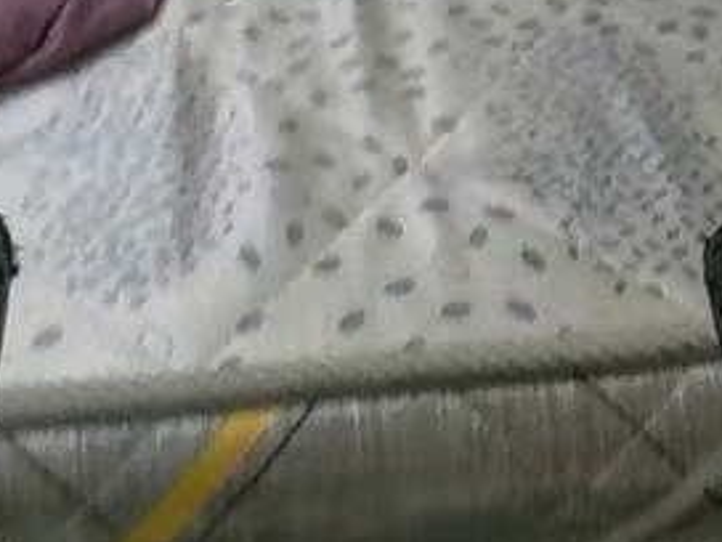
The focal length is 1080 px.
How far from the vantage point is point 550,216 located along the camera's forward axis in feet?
1.027

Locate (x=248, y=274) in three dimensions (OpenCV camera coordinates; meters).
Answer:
(-0.031, 0.001, 0.292)

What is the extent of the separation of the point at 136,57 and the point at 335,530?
6.36 inches

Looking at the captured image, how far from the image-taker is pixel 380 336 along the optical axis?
28.5 centimetres

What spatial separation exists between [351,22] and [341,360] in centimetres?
13.4

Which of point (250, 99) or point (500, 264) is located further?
point (250, 99)

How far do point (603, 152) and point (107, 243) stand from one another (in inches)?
5.89

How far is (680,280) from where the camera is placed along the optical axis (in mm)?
302

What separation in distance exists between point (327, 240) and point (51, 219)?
0.078 meters

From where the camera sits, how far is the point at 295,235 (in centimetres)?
30.2

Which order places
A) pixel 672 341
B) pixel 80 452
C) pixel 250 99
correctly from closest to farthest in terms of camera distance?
pixel 80 452 < pixel 672 341 < pixel 250 99

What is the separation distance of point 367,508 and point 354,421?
0.024m

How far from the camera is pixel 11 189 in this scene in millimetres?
304

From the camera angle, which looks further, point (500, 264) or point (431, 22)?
point (431, 22)

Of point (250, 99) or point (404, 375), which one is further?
point (250, 99)

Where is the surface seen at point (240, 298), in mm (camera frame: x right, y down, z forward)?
(-32, 7, 288)

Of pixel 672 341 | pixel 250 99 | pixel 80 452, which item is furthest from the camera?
pixel 250 99

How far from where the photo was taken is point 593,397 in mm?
284

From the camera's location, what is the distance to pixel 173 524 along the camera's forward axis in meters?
0.271

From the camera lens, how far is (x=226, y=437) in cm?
26.8

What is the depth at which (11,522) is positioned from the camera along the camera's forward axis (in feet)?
0.860

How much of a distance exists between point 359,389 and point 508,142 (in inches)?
3.89

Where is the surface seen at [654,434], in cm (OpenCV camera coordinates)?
(7.5, 4.1, 28.8)
